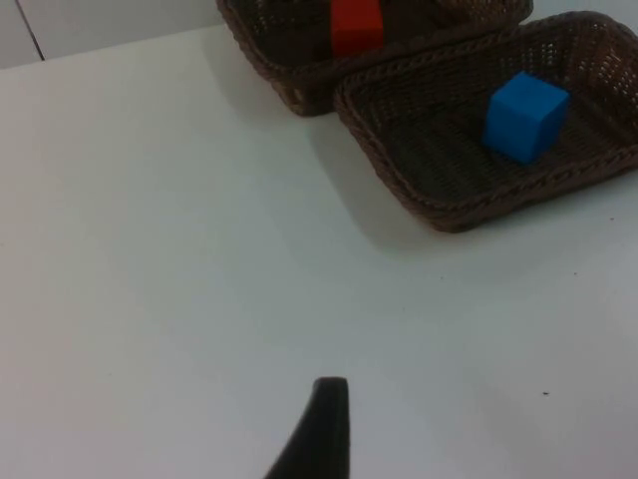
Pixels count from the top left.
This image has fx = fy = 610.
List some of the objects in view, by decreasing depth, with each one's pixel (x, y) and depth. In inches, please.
- brown wicker basket: [287, 42]; 26.8 in
- red block: [356, 25]; 23.6 in
- brown wicker basket: [418, 120]; 23.2 in
- blue cube: [525, 117]; 20.2 in

